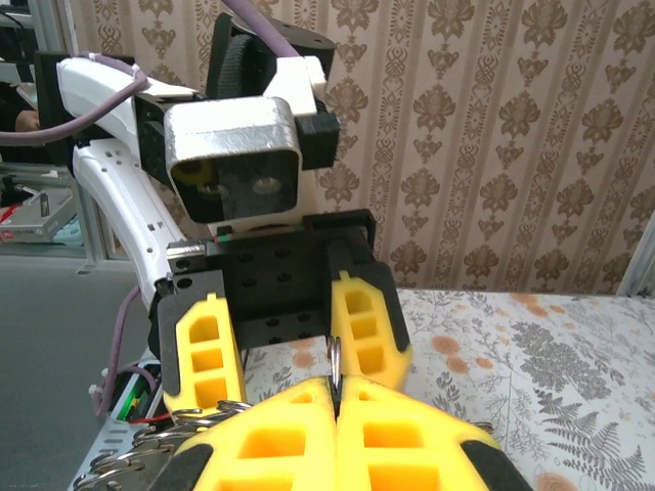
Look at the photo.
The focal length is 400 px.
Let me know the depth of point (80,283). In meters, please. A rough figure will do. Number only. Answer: 0.63
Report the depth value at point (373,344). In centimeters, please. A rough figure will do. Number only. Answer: 15
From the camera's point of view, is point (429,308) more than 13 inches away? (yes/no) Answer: yes
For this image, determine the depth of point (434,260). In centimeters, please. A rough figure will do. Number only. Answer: 76
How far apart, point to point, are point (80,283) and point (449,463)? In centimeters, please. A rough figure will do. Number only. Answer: 71
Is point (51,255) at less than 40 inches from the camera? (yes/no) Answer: yes
